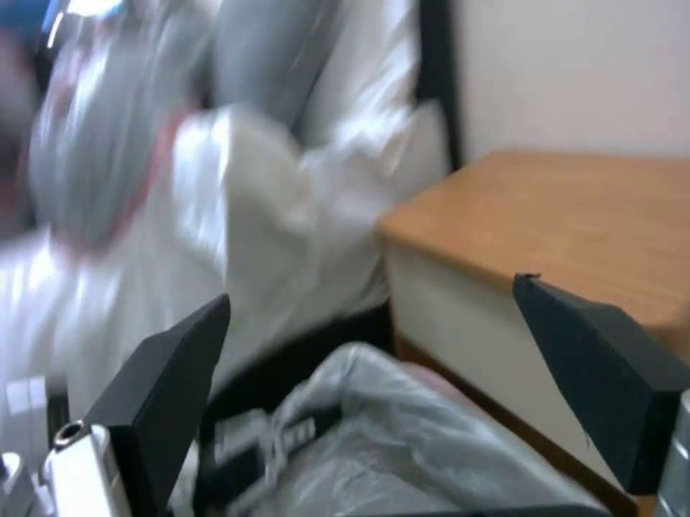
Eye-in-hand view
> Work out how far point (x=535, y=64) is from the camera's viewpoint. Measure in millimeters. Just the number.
613
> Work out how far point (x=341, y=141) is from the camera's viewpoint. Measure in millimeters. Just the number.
675
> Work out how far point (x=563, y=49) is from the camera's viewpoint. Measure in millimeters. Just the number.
569
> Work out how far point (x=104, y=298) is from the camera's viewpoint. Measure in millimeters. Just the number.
417
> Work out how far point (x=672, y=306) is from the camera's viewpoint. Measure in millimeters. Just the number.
270
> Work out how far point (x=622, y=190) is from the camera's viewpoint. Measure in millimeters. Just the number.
429
